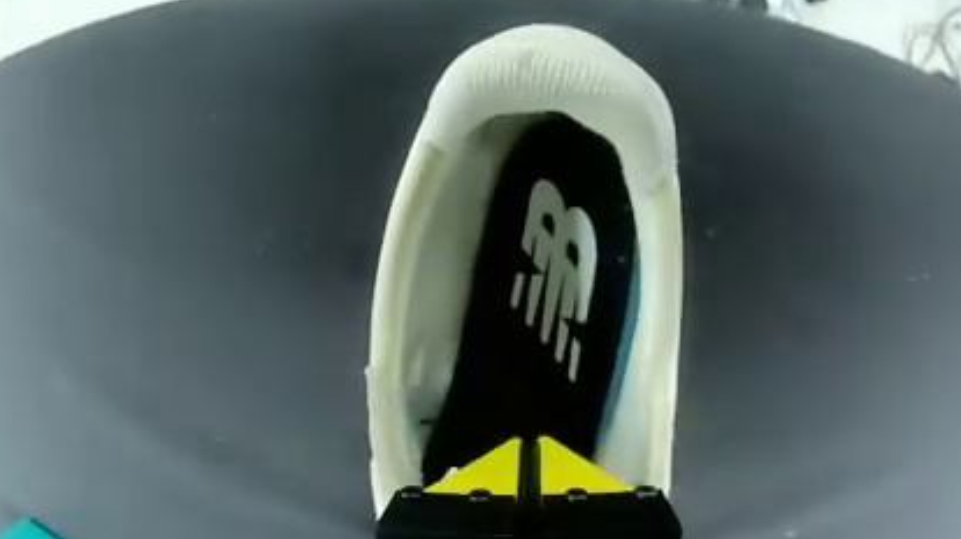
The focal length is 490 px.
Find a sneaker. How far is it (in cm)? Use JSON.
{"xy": [528, 268], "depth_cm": 15.0}
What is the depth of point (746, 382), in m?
0.209
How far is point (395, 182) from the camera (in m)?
0.192
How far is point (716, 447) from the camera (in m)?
0.212
